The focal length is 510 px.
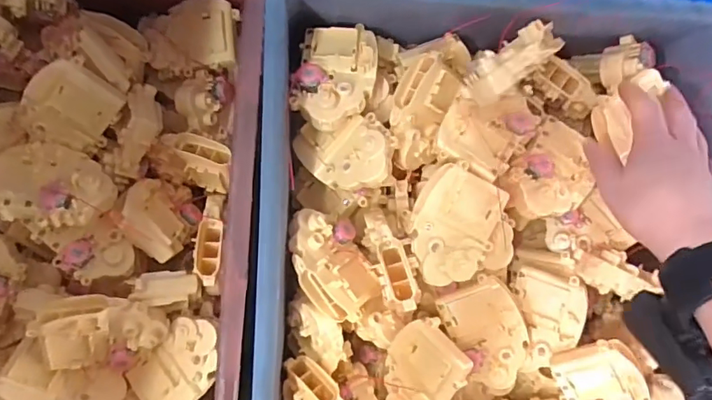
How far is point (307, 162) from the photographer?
46.1cm

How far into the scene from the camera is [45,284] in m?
0.451

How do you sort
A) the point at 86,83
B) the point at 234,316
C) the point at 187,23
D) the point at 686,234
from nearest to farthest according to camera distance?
the point at 686,234
the point at 234,316
the point at 86,83
the point at 187,23

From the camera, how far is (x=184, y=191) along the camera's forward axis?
1.669 ft

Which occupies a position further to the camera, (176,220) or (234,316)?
(176,220)

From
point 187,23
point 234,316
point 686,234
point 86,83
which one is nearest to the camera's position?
point 686,234

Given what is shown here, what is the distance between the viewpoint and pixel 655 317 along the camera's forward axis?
0.325 meters

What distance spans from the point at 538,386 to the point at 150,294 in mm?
375

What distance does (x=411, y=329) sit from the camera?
17.92 inches

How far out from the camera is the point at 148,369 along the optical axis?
0.464 m

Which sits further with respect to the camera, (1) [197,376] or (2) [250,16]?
(1) [197,376]

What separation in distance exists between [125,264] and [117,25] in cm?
22.5

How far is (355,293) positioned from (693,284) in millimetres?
239

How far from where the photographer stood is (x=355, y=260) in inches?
17.64

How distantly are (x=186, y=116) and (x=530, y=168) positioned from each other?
326 millimetres

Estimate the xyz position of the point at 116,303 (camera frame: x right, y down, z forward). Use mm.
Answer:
(-197, 85, 418)

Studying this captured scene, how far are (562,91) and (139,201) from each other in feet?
1.319

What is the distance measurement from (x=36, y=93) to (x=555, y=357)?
514 mm

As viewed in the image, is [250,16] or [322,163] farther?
[322,163]

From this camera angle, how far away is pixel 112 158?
46.7 cm

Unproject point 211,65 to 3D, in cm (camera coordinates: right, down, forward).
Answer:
(-14.1, -13.1, 49.5)

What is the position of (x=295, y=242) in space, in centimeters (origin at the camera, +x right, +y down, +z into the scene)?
(-5.1, 3.6, 42.8)

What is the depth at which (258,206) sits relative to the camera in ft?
1.296
